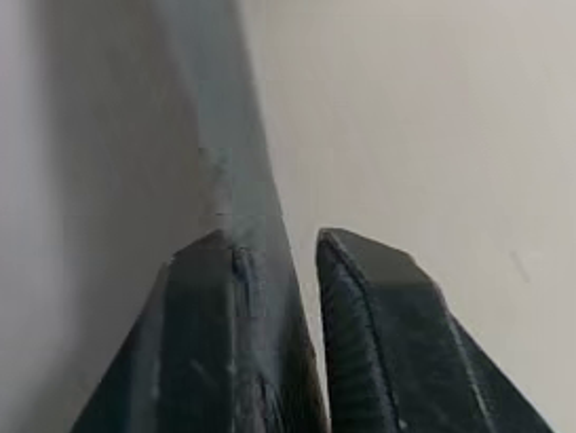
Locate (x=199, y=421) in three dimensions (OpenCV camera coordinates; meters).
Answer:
(-0.007, 0.016, 0.066)

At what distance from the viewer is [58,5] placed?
12.4 cm

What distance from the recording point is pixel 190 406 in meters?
0.067

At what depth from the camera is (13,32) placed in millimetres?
122

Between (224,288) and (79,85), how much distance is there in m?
0.052

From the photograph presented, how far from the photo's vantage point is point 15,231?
10.8 centimetres

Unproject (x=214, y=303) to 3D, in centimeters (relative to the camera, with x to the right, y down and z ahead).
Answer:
(-0.7, 0.8, 7.8)

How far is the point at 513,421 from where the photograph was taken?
0.069 meters

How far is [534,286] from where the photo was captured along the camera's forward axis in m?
0.133

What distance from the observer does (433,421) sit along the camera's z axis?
0.067m

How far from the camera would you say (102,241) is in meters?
0.107

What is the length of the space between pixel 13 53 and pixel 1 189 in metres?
0.023

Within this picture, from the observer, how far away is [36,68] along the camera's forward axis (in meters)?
0.119

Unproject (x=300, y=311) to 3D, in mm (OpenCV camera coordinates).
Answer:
(1, 11, 97)
